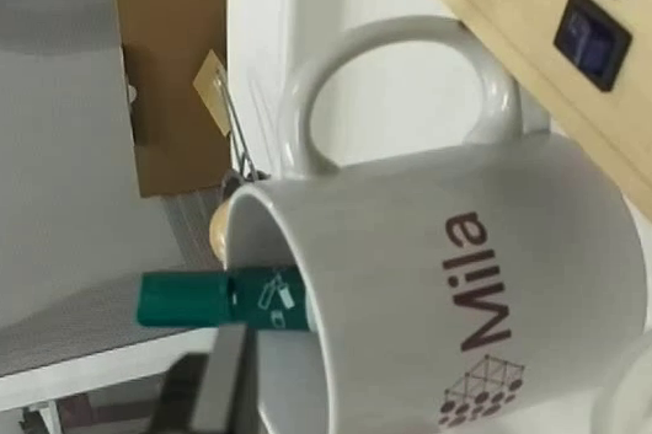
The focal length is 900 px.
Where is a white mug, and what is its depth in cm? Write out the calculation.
Location: (460, 246)
Edge pixels: (355, 30), (480, 420)
Apparent size = √((480 − 355)² + (420 − 30)²) = 410 px
Physical size ≈ 11.5 cm
Distance from the camera = focal length × physical size ÷ apparent size = 900 × 11.5 ÷ 410 = 25.2 cm
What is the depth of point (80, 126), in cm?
103.8
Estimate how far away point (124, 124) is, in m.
1.046
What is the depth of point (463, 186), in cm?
25.0
